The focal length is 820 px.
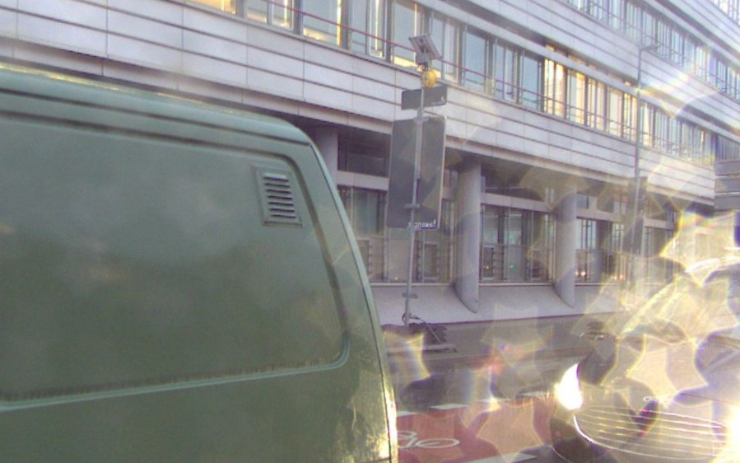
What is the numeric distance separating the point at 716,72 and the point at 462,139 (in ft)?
67.0

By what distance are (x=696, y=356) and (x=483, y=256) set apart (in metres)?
18.3

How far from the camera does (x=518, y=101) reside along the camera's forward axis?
2263 centimetres

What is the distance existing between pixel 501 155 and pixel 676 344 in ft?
55.4

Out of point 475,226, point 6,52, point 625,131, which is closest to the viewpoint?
point 6,52

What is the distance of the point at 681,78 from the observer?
33.0 metres

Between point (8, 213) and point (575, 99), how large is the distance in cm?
2710

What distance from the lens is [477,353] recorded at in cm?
1591

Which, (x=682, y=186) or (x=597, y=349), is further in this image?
(x=682, y=186)

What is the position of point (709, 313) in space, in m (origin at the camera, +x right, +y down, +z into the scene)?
(2.89, 0.70, 7.68)

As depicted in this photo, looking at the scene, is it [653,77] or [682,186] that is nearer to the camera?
[653,77]

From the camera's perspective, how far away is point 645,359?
5.73m

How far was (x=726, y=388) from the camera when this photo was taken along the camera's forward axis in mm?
5226

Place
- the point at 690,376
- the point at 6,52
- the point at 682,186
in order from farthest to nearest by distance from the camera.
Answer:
the point at 682,186 → the point at 690,376 → the point at 6,52

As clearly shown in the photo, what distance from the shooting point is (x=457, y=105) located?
20303 mm

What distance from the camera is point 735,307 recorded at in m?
7.41

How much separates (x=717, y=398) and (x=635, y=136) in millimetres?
25973

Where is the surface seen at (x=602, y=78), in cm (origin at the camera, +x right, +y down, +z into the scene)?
(715, -458, 2770)

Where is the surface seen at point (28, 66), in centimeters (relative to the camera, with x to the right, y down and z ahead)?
(-68, -32, 157)

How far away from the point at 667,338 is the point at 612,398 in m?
0.88

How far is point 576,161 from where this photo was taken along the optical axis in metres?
25.9

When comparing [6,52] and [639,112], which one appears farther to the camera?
[639,112]

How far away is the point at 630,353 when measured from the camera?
5.96 metres
